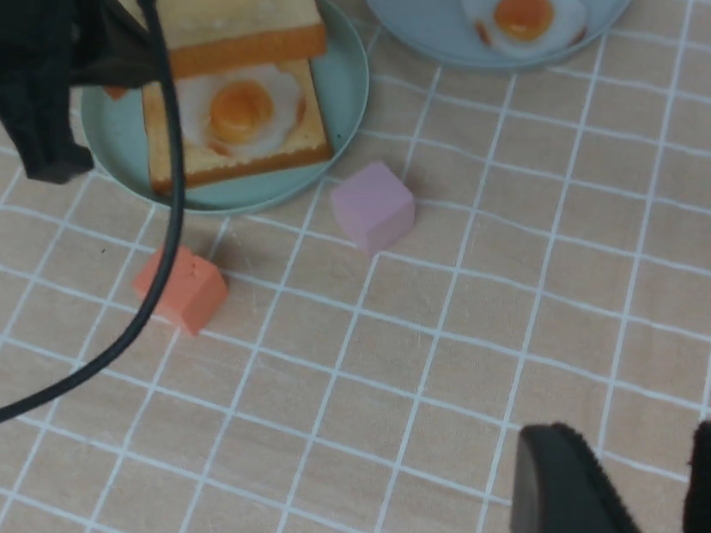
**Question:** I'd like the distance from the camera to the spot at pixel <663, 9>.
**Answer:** approximately 53.4 cm

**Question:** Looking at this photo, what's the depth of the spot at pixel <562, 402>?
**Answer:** approximately 42.0 cm

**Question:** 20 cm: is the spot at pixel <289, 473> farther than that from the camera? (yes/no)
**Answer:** yes

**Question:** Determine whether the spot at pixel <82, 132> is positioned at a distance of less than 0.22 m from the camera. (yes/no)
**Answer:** no

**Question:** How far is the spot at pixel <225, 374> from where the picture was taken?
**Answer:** approximately 43.7 cm

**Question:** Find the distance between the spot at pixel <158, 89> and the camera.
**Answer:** approximately 50.4 cm

